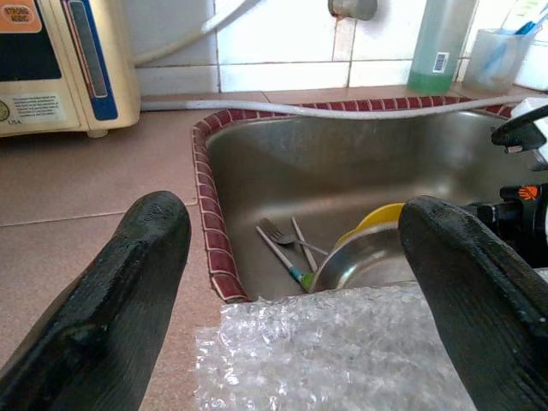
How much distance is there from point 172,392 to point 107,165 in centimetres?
21.0

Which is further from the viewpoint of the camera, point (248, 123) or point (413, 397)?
point (248, 123)

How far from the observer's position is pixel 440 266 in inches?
3.24

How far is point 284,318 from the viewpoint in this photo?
0.130m

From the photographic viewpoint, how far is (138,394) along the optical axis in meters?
0.071

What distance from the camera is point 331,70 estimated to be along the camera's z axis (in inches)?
19.47

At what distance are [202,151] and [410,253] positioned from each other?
25.3 centimetres

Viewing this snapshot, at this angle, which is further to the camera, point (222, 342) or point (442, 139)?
point (442, 139)

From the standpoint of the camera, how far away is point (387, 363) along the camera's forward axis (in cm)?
12.2

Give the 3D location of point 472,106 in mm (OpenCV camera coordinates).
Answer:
(260, -131, 459)

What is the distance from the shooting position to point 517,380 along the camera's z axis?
60 mm

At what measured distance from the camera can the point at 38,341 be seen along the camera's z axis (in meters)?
0.053

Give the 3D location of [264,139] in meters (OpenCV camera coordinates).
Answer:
(-0.016, -0.080, 0.425)

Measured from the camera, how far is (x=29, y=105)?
26.9 centimetres

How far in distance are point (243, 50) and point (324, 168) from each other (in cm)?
18.7

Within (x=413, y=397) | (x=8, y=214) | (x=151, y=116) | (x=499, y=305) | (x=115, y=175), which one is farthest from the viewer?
(x=151, y=116)

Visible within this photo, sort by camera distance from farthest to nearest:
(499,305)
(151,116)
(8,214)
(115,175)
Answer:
(151,116) > (115,175) > (8,214) > (499,305)

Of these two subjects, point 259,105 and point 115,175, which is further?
point 259,105

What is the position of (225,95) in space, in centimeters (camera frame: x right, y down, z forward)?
(-6.8, -14.5, 45.8)

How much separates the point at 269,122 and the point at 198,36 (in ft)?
0.451

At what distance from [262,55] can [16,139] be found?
0.296 m

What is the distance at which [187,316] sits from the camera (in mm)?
169
